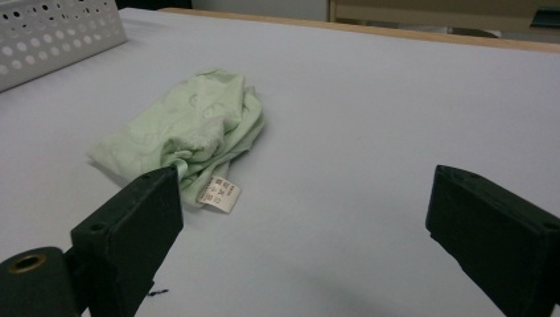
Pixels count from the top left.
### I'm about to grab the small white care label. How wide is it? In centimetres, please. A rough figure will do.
2 cm

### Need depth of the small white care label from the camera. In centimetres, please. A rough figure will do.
18 cm

